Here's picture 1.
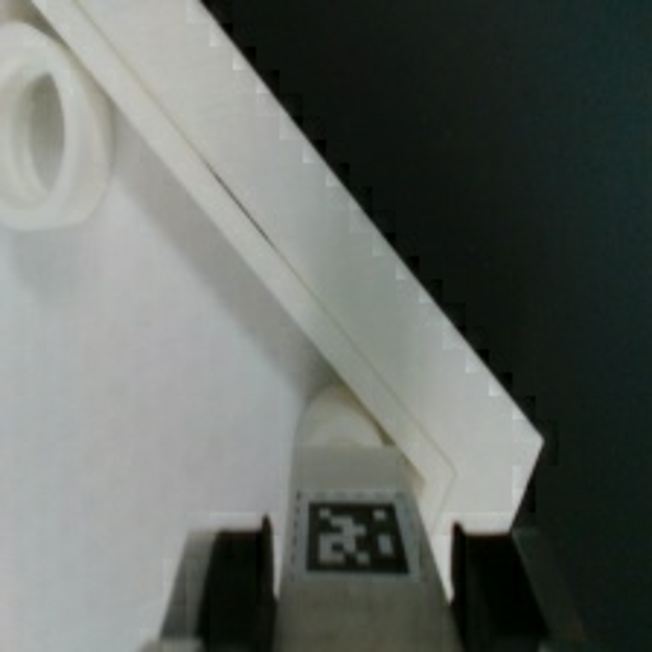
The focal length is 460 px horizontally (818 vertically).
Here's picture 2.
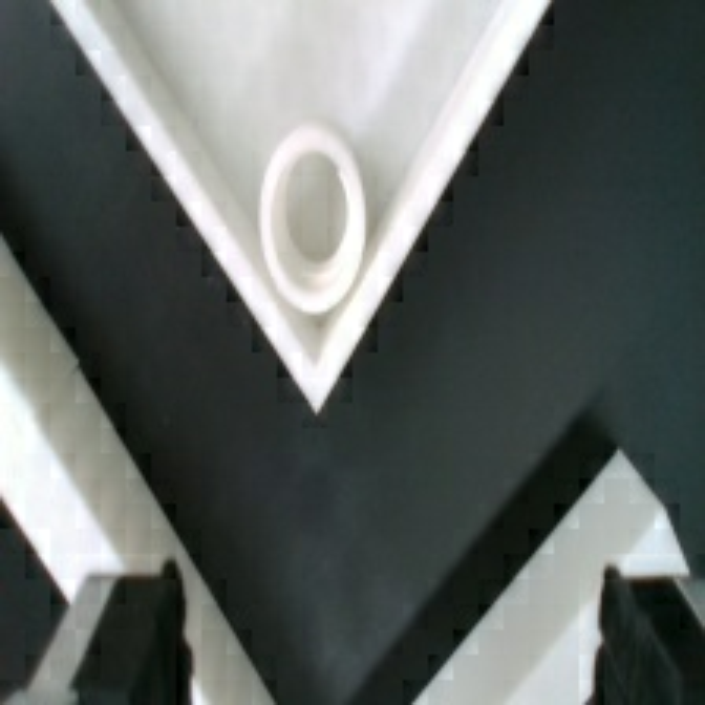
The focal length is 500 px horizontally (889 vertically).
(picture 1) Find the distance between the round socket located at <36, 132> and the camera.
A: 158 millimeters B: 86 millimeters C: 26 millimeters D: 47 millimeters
A
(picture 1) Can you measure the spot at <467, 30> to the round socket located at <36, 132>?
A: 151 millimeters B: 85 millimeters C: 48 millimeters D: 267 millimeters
A
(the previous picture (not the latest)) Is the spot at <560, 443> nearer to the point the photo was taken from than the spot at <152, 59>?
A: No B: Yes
A
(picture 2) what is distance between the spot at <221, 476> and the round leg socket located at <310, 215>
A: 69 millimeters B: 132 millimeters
A
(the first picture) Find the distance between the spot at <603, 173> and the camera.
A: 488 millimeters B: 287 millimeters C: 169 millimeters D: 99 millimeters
C
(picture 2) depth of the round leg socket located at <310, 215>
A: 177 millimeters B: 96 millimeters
A
